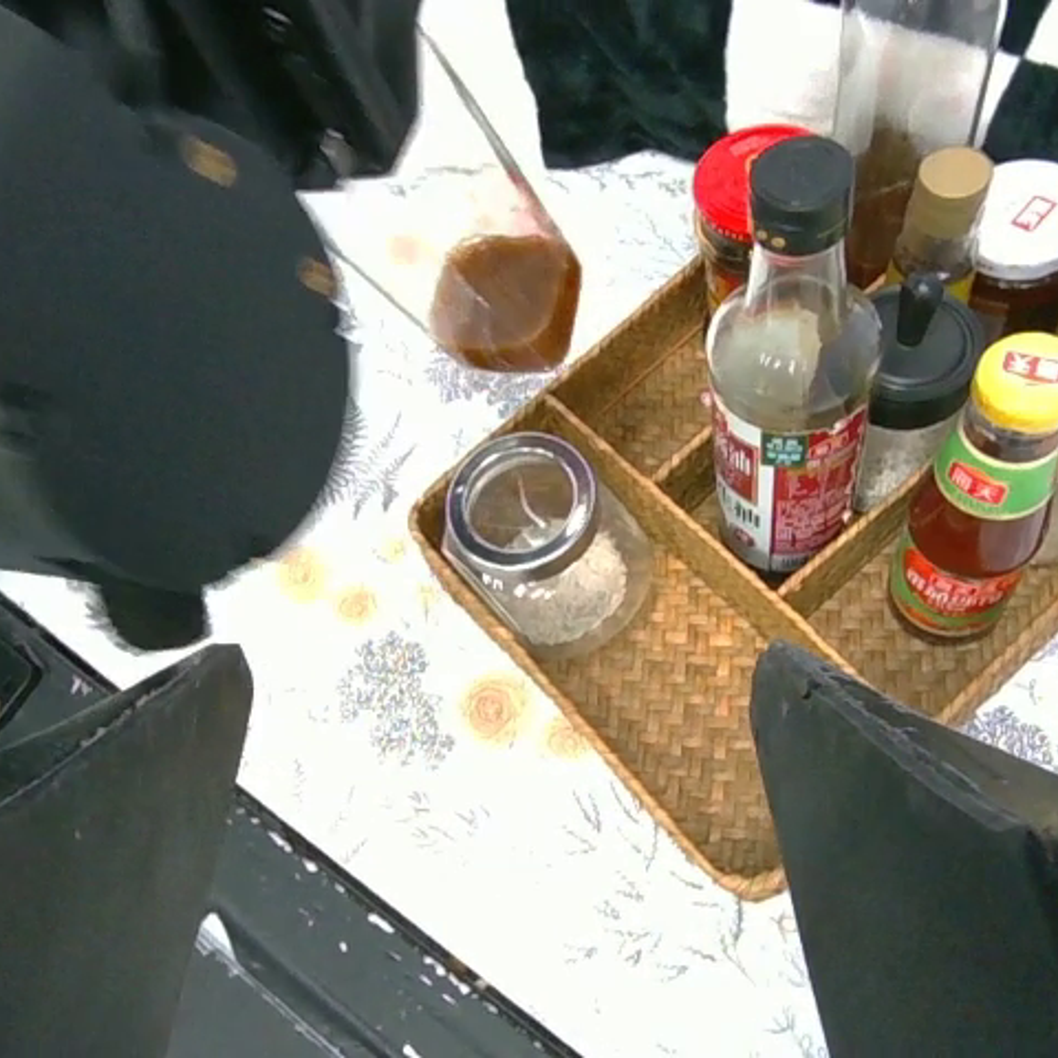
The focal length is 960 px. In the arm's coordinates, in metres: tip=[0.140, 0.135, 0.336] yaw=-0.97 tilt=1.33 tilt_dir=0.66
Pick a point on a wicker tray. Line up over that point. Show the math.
Wicker tray: pixel (651, 695)
Where the gripper would land: (676, 881)
Gap right in the picture ~ -0.007 m
Gap up in the picture ~ 0.089 m
Picture right, in the arm's axes = (cos(yaw), sin(yaw)) = (cos(-0.97), sin(-0.97)) = (0.565, -0.825)
Picture up, in the arm's axes = (-sin(yaw), cos(yaw)) = (0.825, 0.565)
Move = gap right * picture right + gap up * picture up = -0.007 * (0.565, -0.825) + 0.089 * (0.825, 0.565) = (0.069, 0.056) m
Target = tip + move = (0.140, 0.135) + (0.069, 0.056) = (0.209, 0.191) m
Length of the move = sqrt(0.069**2 + 0.056**2) = 0.089 m
Lined up before moving (within 0.02 m)? 0.089 >= 0.02, so no
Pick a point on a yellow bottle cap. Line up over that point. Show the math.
Yellow bottle cap: pixel (1032, 369)
Where the gripper would land: (676, 881)
Gap right in the picture ~ 0.138 m
Gap up in the picture ~ 0.132 m
Picture right, in the arm's axes = (cos(yaw), sin(yaw)) = (cos(-0.97), sin(-0.97)) = (0.565, -0.825)
Picture up, in the arm's axes = (-sin(yaw), cos(yaw)) = (0.825, 0.565)
Move = gap right * picture right + gap up * picture up = 0.138 * (0.565, -0.825) + 0.132 * (0.825, 0.565) = (0.187, -0.039) m
Target = tip + move = (0.140, 0.135) + (0.187, -0.039) = (0.327, 0.096) m
Length of the move = sqrt(0.187**2 + (-0.039)**2) = 0.191 m
Lined up before moving (within 0.02 m)? 0.191 >= 0.02, so no
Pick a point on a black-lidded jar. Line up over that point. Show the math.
Black-lidded jar: pixel (929, 325)
Where the gripper would land: (676, 881)
Gap right in the picture ~ 0.130 m
Gap up in the picture ~ 0.206 m
Picture right, in the arm's axes = (cos(yaw), sin(yaw)) = (cos(-0.97), sin(-0.97)) = (0.565, -0.825)
Picture up, in the arm's axes = (-sin(yaw), cos(yaw)) = (0.825, 0.565)
Move = gap right * picture right + gap up * picture up = 0.130 * (0.565, -0.825) + 0.206 * (0.825, 0.565) = (0.243, 0.009) m
Target = tip + move = (0.140, 0.135) + (0.243, 0.009) = (0.383, 0.144) m
Length of the move = sqrt(0.243**2 + 0.009**2) = 0.243 m
Lined up before moving (within 0.02 m)? 0.243 >= 0.02, so no
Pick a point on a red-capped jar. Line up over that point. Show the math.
Red-capped jar: pixel (721, 175)
Where the gripper would land: (676, 881)
Gap right in the picture ~ 0.054 m
Gap up in the picture ~ 0.291 m
Picture right, in the arm's axes = (cos(yaw), sin(yaw)) = (cos(-0.97), sin(-0.97)) = (0.565, -0.825)
Picture up, in the arm's axes = (-sin(yaw), cos(yaw)) = (0.825, 0.565)
Move = gap right * picture right + gap up * picture up = 0.054 * (0.565, -0.825) + 0.291 * (0.825, 0.565) = (0.271, 0.120) m
Target = tip + move = (0.140, 0.135) + (0.271, 0.120) = (0.411, 0.255) m
Length of the move = sqrt(0.271**2 + 0.120**2) = 0.296 m
Lined up before moving (within 0.02 m)? 0.296 >= 0.02, so no
